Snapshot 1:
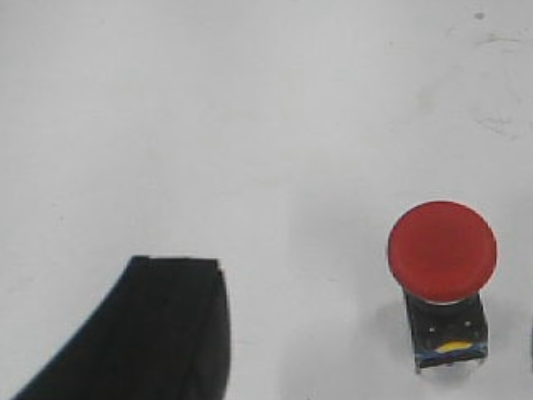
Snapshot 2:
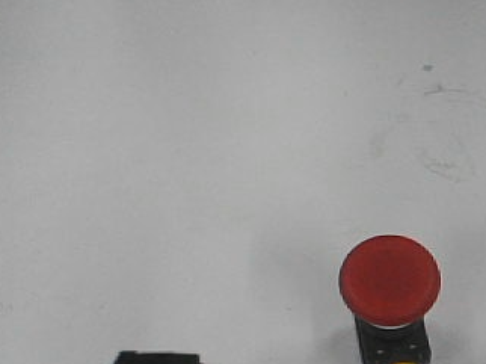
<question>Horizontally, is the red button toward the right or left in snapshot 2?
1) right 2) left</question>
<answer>1)</answer>
